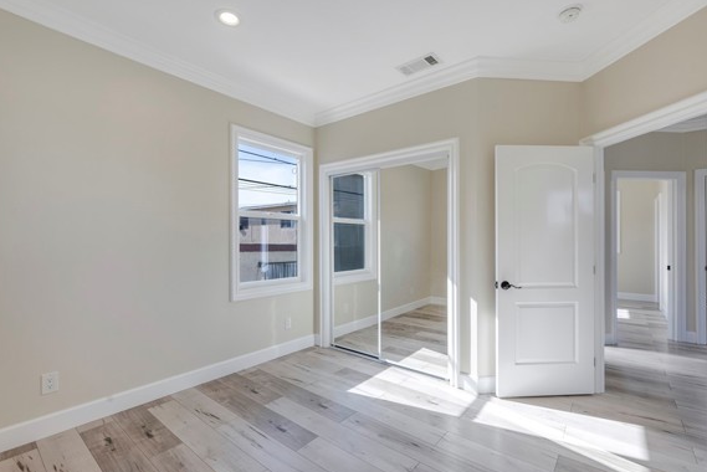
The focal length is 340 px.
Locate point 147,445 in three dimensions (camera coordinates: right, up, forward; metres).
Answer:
(-1.28, -1.30, 2.06)

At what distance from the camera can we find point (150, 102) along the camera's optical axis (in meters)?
2.61

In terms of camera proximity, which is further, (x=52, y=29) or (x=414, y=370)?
(x=414, y=370)

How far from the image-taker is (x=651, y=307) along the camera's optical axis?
5.99 meters

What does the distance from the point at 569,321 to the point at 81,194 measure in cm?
372

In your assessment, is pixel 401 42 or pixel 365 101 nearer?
pixel 401 42

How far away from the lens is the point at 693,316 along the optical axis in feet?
13.3

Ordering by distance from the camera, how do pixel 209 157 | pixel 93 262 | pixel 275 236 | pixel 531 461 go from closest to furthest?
pixel 531 461 → pixel 93 262 → pixel 209 157 → pixel 275 236

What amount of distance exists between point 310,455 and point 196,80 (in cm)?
298

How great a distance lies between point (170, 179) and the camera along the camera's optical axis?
2723 millimetres

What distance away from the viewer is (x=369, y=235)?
4.44 metres

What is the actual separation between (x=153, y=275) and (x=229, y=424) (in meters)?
1.25

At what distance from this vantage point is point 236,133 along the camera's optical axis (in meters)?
3.19

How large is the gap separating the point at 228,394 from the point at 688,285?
17.2 feet

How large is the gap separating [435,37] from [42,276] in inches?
121

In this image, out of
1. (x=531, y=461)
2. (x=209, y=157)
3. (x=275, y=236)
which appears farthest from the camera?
(x=275, y=236)

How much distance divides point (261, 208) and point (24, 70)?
1.93 meters

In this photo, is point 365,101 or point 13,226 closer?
point 13,226

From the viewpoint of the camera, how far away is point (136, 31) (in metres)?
2.36

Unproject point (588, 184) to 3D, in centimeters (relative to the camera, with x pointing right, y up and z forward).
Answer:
(185, 41, 268)

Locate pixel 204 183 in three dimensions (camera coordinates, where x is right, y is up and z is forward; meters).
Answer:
(-1.31, 0.46, 2.94)

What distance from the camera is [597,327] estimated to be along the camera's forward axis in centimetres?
275

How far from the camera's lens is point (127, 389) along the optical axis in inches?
97.5
